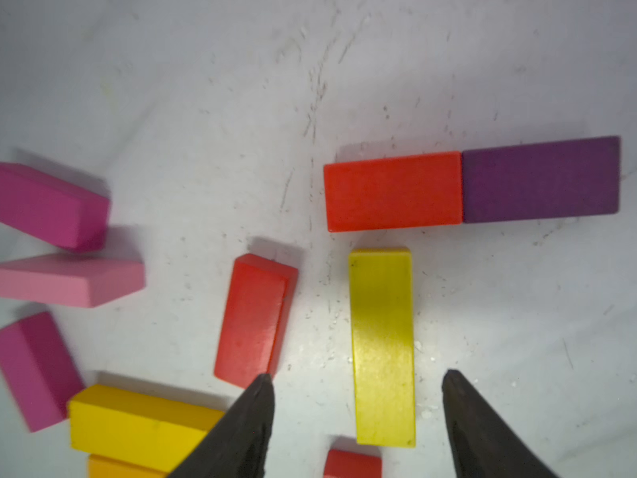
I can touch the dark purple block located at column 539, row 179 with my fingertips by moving 2.9 in to the right, 2.3 in up and 1.8 in forward.
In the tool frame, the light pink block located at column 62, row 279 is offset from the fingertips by 5.5 in to the left, 0.5 in up and 1.6 in forward.
